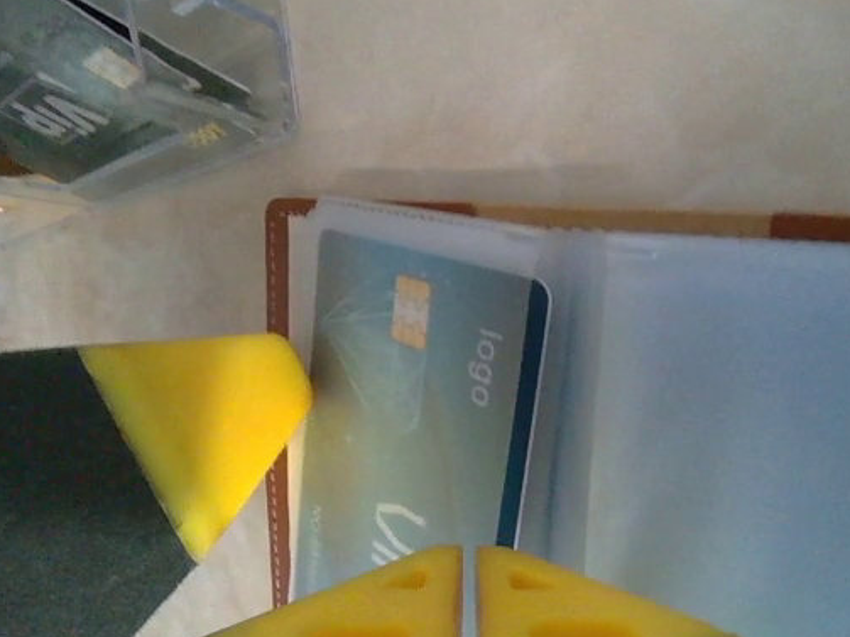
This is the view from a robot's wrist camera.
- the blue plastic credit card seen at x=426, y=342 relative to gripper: 1 centimetre left, 2 centimetres up, 3 centimetres forward
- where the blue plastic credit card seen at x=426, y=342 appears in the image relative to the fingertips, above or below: above
